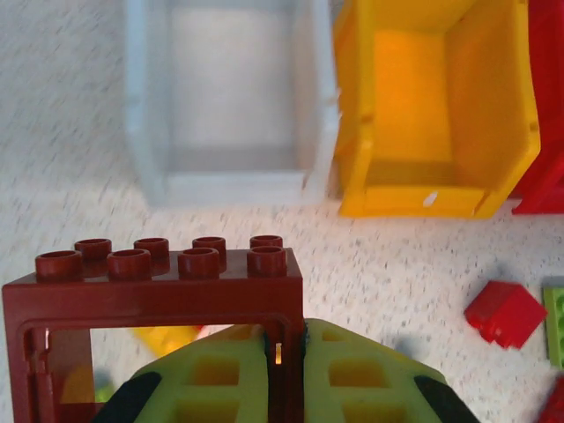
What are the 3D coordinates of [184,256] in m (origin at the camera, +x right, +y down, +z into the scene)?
(-0.022, 0.010, 0.077)

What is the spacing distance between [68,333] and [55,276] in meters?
0.020

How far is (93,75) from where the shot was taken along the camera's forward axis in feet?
0.863

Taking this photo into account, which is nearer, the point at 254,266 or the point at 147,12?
the point at 254,266

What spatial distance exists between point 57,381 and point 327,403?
6.7 cm

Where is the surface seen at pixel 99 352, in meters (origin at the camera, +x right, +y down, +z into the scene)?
(-0.131, 0.101, 0.243)

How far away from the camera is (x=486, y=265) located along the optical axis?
288 millimetres

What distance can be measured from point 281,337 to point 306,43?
21.5 cm

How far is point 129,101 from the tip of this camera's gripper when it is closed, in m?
0.160

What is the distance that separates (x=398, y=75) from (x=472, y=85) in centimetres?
5.9

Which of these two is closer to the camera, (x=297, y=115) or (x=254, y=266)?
(x=254, y=266)

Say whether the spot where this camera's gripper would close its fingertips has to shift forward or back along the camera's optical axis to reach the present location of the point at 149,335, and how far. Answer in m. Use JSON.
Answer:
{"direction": "forward", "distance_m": 0.128}

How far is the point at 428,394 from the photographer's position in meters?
0.055

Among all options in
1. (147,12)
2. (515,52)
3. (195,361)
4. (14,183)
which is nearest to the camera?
(195,361)

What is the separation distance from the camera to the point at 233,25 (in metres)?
0.279

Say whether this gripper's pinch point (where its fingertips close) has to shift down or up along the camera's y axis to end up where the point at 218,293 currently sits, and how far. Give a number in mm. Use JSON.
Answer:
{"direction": "up", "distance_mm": 17}

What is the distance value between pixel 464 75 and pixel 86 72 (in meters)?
0.299

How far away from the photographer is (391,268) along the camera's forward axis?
0.277 m

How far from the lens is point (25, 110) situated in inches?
9.99

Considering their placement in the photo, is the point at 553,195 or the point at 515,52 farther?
the point at 553,195

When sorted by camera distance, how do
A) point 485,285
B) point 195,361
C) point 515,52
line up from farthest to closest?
point 485,285, point 515,52, point 195,361

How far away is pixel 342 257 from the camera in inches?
10.73

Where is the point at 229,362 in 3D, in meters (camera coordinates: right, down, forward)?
(-0.011, 0.030, 0.069)

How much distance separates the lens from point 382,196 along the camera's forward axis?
9.38 inches

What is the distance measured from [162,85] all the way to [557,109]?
0.274 m

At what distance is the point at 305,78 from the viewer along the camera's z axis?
24.4 centimetres

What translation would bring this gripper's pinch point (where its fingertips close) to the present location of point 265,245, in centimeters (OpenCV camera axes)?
(-0.6, -2.5, 0.2)
